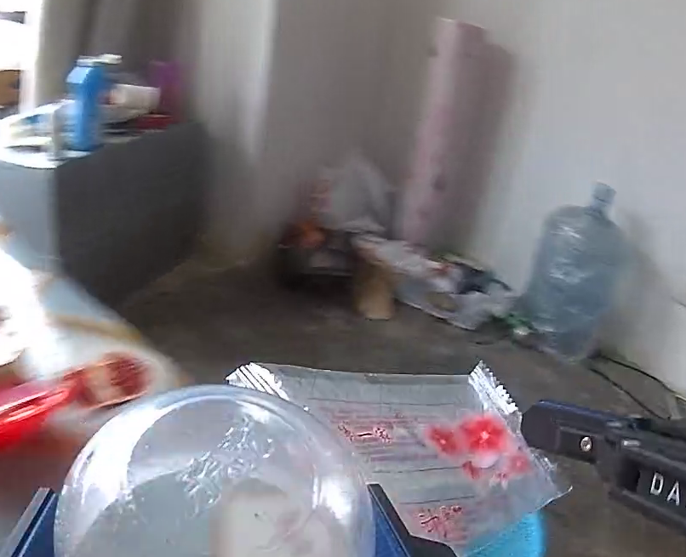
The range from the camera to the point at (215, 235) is 1.57 metres.
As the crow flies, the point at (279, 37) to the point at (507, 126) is 0.78 metres.
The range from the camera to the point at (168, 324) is 1.26 metres.
